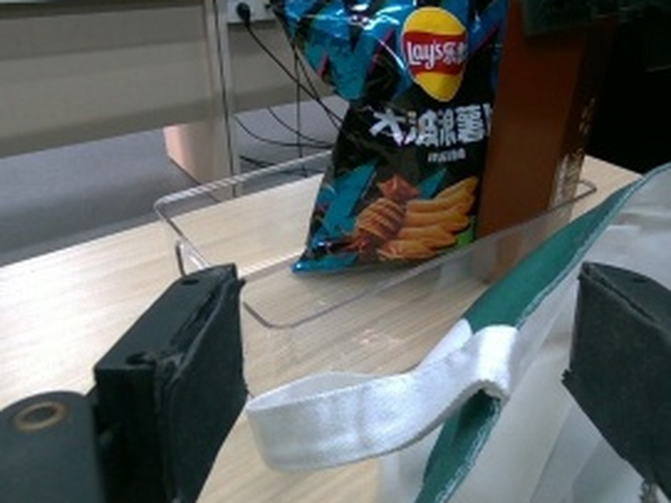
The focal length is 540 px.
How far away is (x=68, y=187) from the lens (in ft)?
6.128

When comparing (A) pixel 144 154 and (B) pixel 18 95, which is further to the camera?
(A) pixel 144 154

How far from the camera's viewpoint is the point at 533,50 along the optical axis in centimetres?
30.2

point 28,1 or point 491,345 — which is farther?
point 28,1

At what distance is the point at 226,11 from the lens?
1473mm

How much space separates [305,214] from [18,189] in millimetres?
1752

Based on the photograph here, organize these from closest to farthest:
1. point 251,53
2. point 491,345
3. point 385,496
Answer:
point 491,345 → point 385,496 → point 251,53

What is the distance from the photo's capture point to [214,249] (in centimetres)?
43.0

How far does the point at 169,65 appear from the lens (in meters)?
1.471

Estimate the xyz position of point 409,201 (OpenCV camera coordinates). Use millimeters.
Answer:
(50, -33, 355)

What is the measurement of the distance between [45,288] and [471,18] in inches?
13.47

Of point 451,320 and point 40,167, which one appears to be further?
point 40,167

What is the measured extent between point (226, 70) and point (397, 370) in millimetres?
1412

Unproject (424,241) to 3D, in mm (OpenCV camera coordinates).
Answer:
(63, -7, 375)

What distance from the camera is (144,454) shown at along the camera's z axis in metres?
0.068

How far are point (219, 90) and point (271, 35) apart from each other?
8.51 inches

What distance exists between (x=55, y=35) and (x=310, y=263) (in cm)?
118.1

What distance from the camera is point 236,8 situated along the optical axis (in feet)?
4.862

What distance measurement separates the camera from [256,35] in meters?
1.547

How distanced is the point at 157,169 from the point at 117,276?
5.546 ft

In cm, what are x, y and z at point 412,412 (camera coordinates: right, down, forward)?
(2.4, 5.0, 16.4)

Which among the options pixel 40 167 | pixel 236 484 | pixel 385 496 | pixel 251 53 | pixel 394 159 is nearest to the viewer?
pixel 385 496

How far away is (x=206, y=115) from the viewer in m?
1.605
